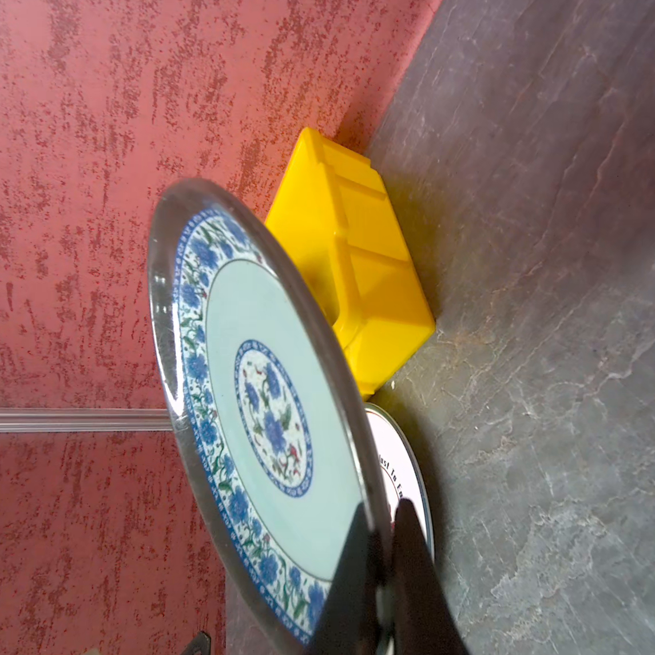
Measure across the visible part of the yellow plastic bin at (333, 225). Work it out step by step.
Physical size ≈ 24.8 cm
Opposite edges: (294, 150), (410, 355)
Size in the image = √((410 − 294)² + (355 − 150)²) = 236 px
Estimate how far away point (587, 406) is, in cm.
22.0
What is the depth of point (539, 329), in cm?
25.2
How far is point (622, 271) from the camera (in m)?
0.215
